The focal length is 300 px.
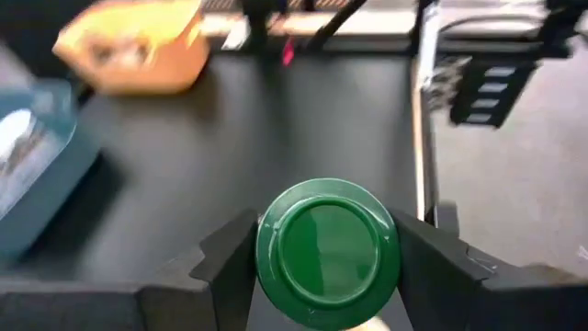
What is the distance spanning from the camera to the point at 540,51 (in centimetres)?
58.3

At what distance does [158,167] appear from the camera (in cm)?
51.9

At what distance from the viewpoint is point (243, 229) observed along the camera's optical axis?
0.281 feet

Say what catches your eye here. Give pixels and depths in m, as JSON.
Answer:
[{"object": "green lid", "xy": [326, 248], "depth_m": 0.090}]

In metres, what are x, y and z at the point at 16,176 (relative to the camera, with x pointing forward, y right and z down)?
(0.445, -0.424, 0.013)

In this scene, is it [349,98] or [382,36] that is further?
[382,36]

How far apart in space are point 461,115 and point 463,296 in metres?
0.76

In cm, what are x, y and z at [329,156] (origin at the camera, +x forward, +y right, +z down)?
(49.4, 5.4, -1.9)

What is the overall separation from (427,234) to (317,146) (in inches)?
17.06

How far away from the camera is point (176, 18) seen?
687 millimetres

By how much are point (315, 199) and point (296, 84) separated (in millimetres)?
563

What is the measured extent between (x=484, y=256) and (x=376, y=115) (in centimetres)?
49.9

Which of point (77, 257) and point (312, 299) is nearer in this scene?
point (312, 299)

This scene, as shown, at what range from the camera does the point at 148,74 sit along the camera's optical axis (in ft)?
2.03

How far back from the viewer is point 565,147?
4.613 ft

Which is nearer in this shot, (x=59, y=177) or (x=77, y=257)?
(x=77, y=257)

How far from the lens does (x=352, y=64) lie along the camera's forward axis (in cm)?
64.6

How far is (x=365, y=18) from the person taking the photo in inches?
28.49
